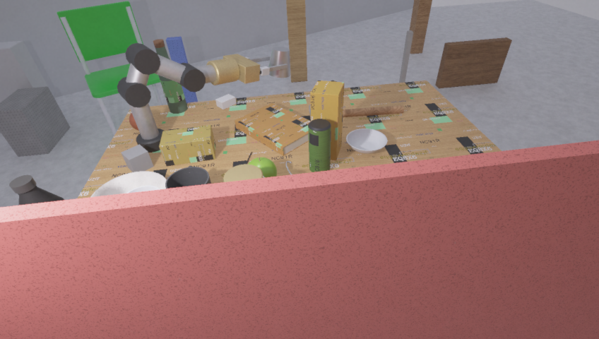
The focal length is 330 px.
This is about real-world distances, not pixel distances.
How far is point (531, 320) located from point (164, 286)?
574 mm

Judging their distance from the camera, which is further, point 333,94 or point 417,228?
point 333,94

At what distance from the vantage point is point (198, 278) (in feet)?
1.183

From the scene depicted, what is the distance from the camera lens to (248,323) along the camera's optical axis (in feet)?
1.421

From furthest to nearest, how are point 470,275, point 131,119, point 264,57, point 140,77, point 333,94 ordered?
point 264,57 → point 131,119 → point 140,77 → point 333,94 → point 470,275

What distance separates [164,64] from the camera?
33.16 inches

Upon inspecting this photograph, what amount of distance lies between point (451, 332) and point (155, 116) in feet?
3.342

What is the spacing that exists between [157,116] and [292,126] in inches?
18.76

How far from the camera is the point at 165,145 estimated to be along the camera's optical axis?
2.751ft

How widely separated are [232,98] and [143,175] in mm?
434

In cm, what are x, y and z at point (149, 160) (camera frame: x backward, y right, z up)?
(-86.2, -39.4, 2.3)

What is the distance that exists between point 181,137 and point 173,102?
277 mm

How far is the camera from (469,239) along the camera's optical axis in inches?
14.92

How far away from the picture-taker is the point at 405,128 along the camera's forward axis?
0.977 meters

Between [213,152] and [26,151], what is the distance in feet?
7.140

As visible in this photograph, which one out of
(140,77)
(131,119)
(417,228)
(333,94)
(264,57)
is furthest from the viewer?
(264,57)

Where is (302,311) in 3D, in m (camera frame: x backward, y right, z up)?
(-0.432, 0.004, -0.187)

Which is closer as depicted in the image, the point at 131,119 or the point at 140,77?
the point at 140,77

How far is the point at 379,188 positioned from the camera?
0.311m

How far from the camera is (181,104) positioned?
1.096 meters

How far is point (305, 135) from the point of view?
92.6 centimetres

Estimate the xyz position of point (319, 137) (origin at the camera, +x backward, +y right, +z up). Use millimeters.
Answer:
(-750, 46, 73)
